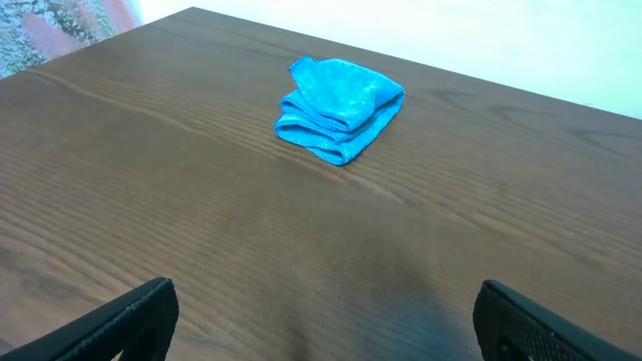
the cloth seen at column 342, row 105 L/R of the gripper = right
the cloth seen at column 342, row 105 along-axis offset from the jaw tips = 302mm
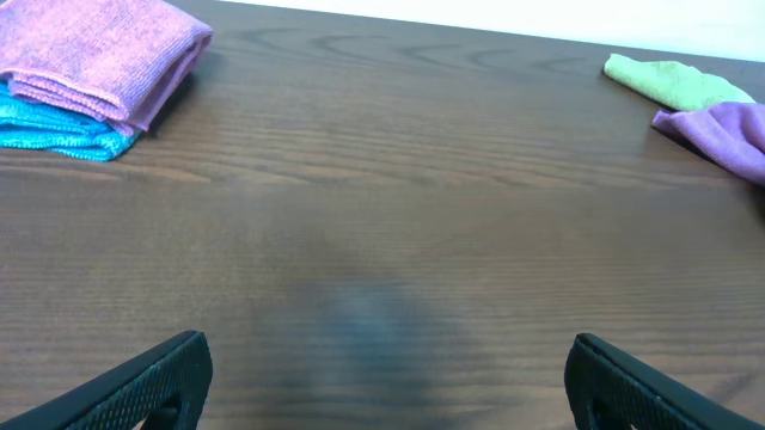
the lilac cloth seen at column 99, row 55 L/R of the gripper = left
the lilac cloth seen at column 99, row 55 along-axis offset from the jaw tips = 235mm
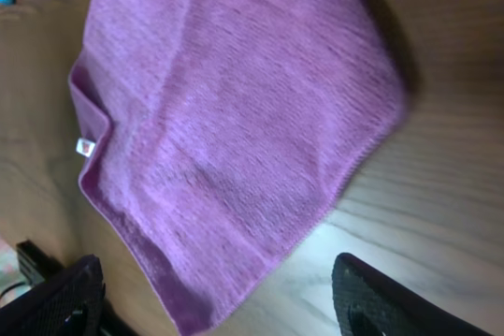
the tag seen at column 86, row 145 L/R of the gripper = left
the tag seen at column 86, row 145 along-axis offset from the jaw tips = 243mm
